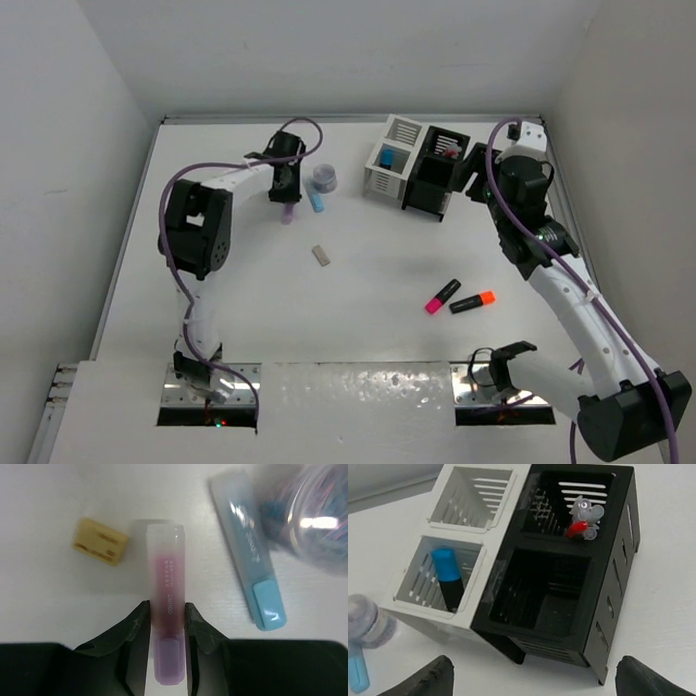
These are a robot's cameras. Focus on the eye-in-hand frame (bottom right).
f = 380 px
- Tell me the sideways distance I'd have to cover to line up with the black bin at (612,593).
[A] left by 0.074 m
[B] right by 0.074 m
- B
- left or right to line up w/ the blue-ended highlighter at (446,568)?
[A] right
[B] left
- B
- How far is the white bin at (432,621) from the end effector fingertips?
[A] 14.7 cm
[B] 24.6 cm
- B
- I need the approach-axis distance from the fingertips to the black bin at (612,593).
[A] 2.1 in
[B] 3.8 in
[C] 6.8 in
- C
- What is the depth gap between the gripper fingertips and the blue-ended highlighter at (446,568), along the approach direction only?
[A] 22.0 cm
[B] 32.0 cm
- A
